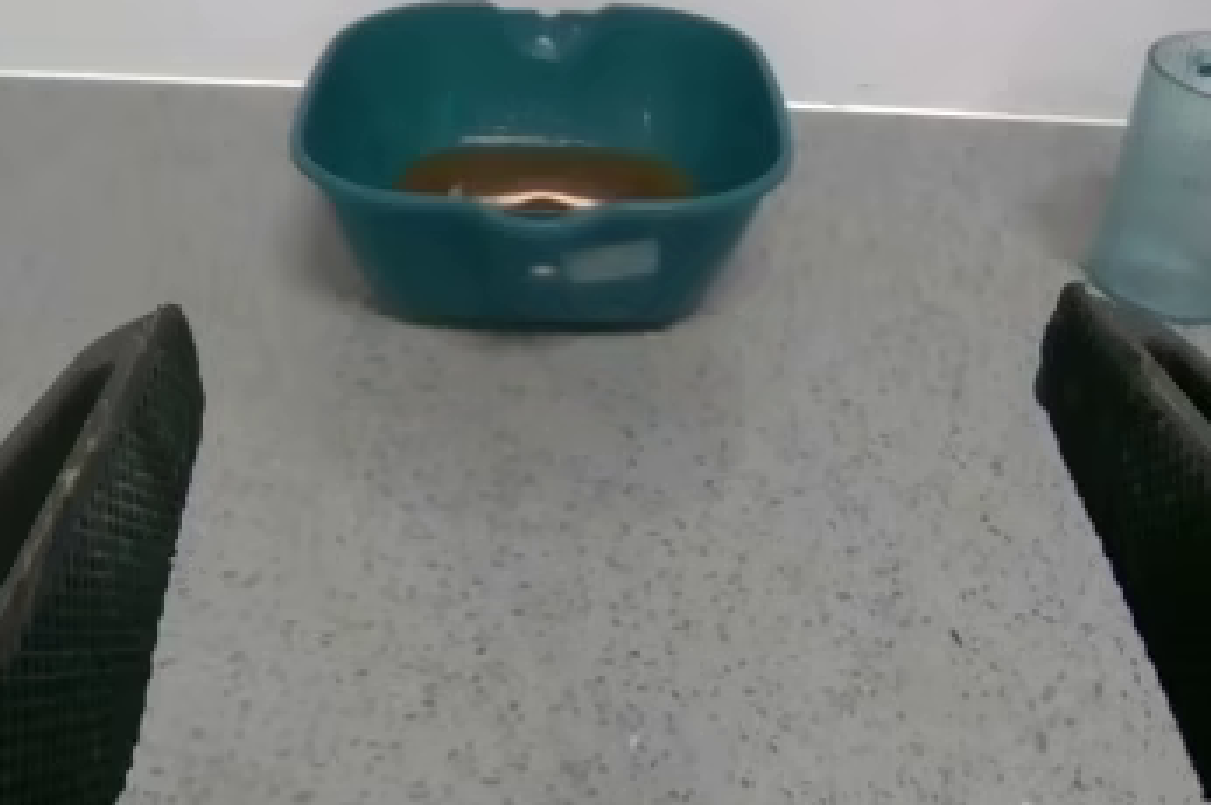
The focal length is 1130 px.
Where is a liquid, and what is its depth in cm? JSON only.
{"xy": [533, 180], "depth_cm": 58.9}
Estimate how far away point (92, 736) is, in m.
0.089
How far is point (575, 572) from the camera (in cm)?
39.3
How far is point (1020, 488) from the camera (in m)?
0.429
